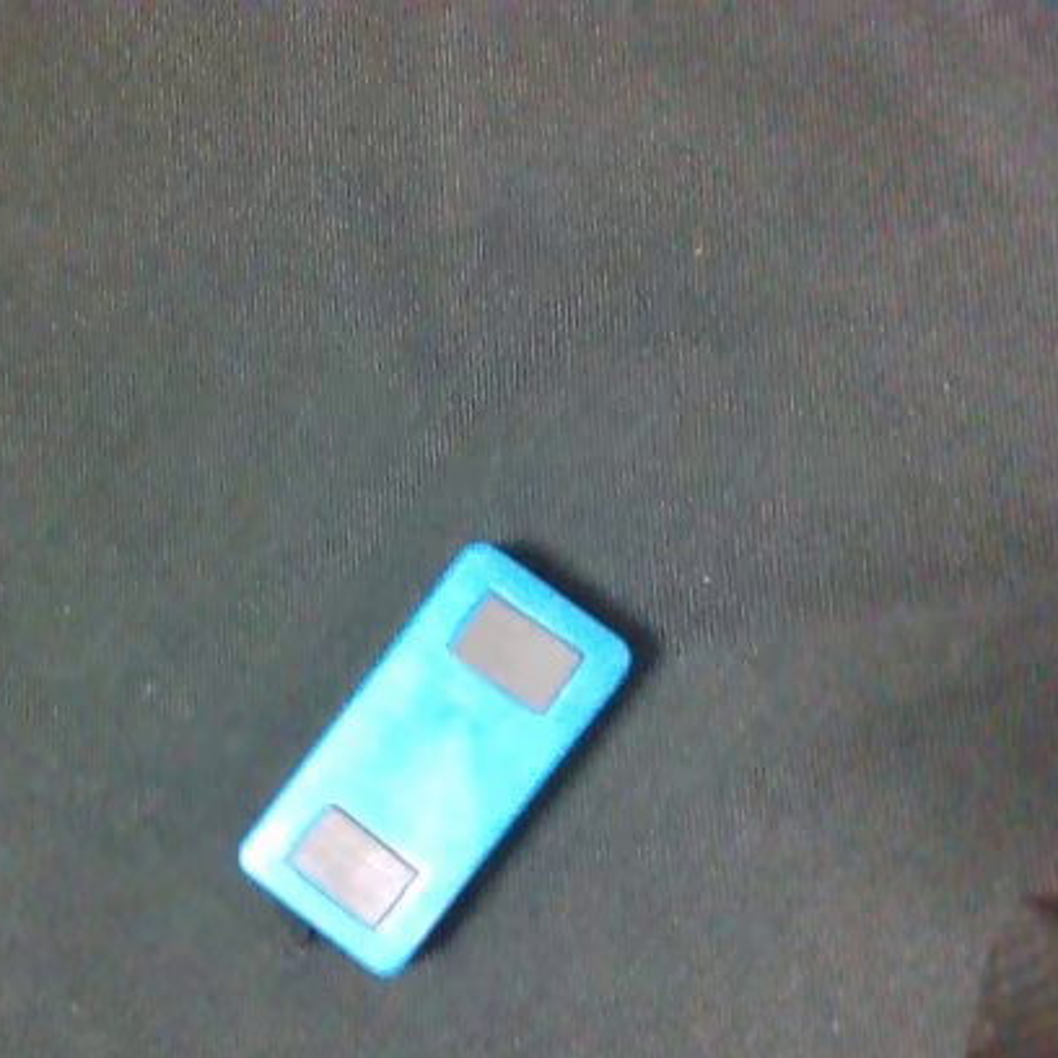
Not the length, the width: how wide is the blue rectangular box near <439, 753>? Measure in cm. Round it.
5 centimeters
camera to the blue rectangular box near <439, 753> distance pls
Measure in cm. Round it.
41 centimeters
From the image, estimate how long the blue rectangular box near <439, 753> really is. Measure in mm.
112 millimeters
